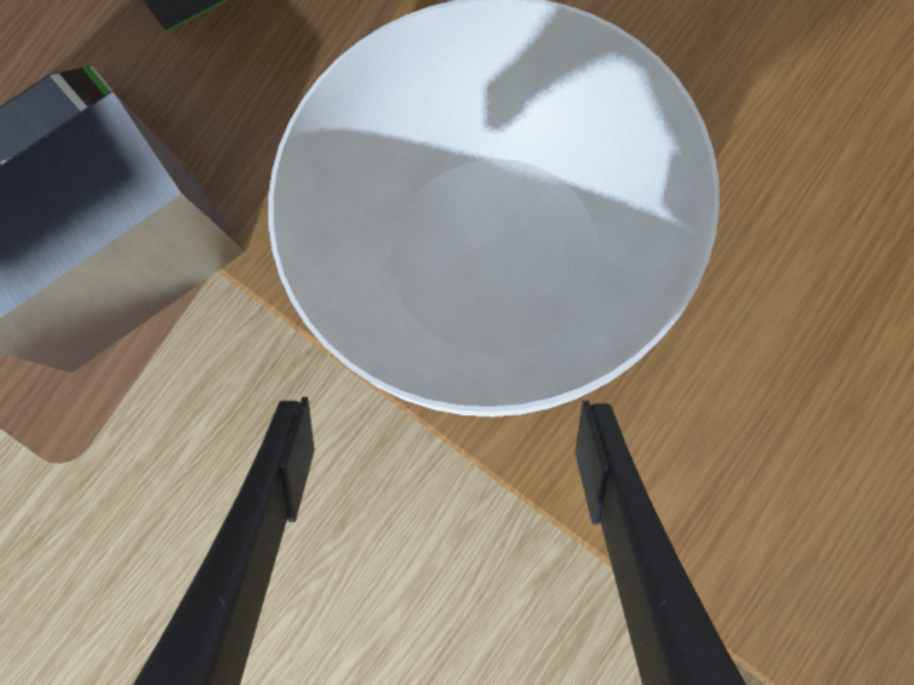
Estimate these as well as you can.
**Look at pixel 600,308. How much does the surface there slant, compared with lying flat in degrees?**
38

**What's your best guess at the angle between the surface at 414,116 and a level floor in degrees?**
56

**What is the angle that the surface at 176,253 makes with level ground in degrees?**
90

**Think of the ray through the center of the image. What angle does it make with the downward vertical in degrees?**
14

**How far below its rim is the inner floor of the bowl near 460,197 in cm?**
5.4

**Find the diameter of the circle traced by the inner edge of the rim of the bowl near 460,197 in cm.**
13.2

